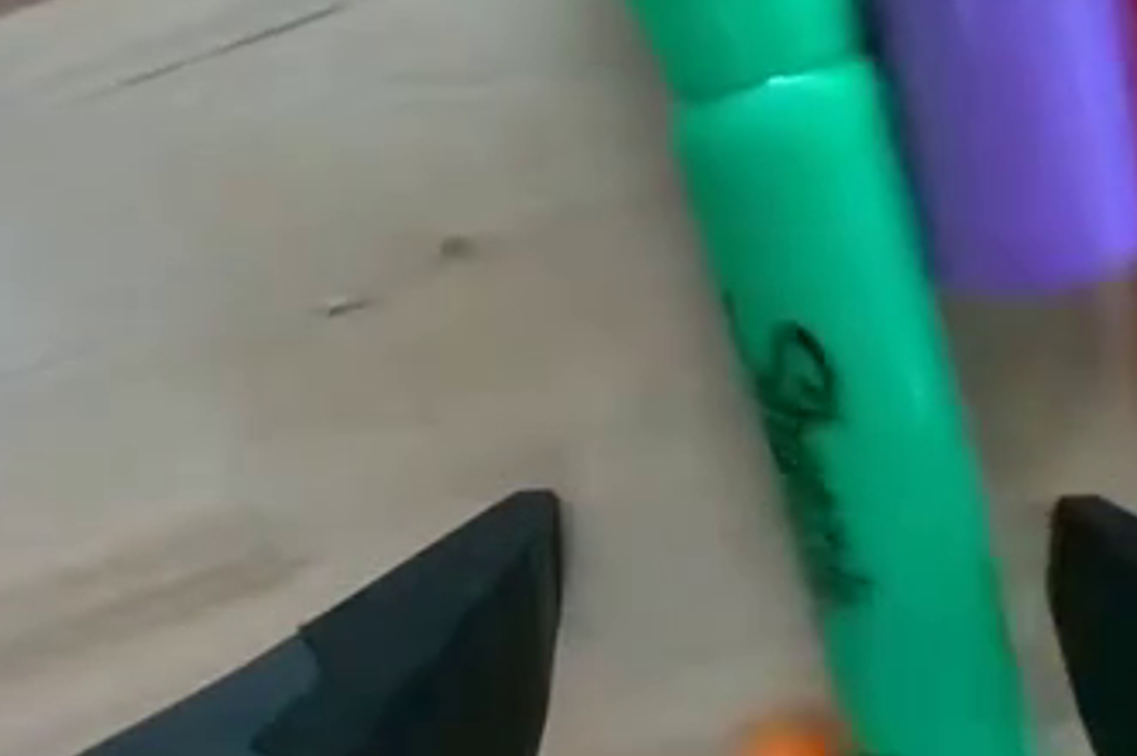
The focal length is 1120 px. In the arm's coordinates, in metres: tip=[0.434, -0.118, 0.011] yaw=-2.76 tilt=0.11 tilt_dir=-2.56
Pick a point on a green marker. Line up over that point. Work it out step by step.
Green marker: at (798, 321)
Going straight down, the gripper lands at: (826, 556)
Error right in the picture ≈ -0.006 m
Error up in the picture ≈ 0.028 m
Picture right, in the arm's axes = (cos(yaw), sin(yaw)) = (cos(-2.76), sin(-2.76)) = (-0.928, -0.372)
Picture up, in the arm's axes = (-sin(yaw), cos(yaw)) = (0.372, -0.928)
Move = error right · picture right + error up · picture up = -0.006 · (-0.928, -0.372) + 0.028 · (0.372, -0.928) = (0.016, -0.024) m
Target = tip + move = (0.434, -0.118) + (0.016, -0.024) = (0.450, -0.142) m
Distance to move = √(0.016² + (-0.024)²) = 0.029 m
Lined up before the move (within 0.02 m)? 0.029 ≥ 0.02, so no
